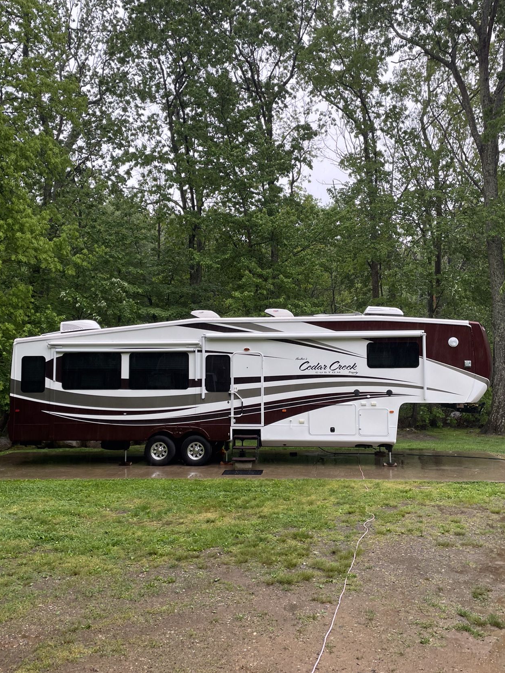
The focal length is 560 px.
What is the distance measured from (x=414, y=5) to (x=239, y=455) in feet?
53.5

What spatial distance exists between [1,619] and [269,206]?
15449mm

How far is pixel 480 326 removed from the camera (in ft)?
36.7

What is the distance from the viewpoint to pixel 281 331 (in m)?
11.2

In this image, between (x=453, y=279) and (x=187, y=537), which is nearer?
(x=187, y=537)

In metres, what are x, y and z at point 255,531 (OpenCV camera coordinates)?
(0.03, 2.22, 6.39)

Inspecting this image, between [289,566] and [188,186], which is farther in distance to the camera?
[188,186]

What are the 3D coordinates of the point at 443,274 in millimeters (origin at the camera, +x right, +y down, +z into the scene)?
(6863, -2212, 20234)

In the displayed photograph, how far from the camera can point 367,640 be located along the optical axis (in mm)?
3854

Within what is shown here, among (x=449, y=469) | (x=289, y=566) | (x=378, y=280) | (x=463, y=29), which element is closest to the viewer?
(x=289, y=566)

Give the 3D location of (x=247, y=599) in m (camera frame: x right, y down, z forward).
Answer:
(-0.04, 2.14, 4.54)

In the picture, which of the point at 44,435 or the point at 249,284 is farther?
the point at 249,284

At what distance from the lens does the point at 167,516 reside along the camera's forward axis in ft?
23.4

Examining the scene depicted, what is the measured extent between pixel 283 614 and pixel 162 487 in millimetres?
4978

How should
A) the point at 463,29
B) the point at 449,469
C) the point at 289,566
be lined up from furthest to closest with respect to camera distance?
the point at 463,29, the point at 449,469, the point at 289,566

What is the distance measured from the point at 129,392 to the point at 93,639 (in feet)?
25.3

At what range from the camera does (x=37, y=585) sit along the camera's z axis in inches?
192

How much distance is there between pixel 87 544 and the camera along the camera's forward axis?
5.95 metres

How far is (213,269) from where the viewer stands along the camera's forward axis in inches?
751

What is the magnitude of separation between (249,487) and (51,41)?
1389cm

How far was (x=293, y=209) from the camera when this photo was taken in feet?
63.7

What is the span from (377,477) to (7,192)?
11178 millimetres

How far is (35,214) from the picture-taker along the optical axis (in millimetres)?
15702
